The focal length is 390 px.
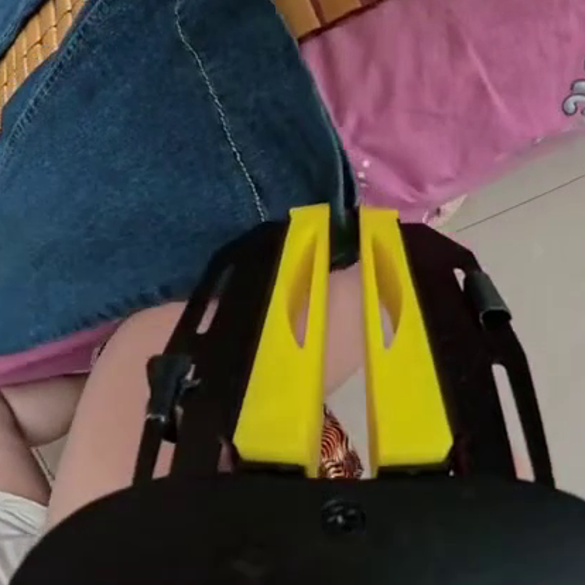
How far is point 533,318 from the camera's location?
2.025 feet

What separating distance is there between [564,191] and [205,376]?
0.686m

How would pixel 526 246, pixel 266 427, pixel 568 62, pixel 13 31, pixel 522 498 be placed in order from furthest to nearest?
pixel 526 246
pixel 13 31
pixel 568 62
pixel 266 427
pixel 522 498

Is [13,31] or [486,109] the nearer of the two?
[486,109]

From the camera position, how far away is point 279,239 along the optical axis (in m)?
0.105

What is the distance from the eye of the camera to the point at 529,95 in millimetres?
145

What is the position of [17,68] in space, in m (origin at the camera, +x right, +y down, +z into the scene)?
(-0.266, -0.189, 0.283)

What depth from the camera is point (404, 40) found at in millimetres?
149

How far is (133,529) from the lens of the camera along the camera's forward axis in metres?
0.052

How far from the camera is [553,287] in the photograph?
0.590 metres

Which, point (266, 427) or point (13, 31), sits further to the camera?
point (13, 31)

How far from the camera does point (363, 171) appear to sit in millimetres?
187

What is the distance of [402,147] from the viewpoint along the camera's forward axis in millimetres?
173

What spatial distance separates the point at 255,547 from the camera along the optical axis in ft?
0.161

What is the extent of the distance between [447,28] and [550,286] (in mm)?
597

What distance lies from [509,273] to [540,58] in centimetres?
55.7

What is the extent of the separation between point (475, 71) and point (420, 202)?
0.261 ft

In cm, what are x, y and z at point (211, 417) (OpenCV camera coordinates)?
(-1.5, 2.3, 7.1)

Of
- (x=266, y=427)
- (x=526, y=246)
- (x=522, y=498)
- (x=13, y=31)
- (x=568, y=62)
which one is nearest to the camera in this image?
(x=522, y=498)

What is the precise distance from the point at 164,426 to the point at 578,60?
208 mm

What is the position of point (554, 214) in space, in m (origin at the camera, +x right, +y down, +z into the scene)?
(0.439, -0.116, 0.562)
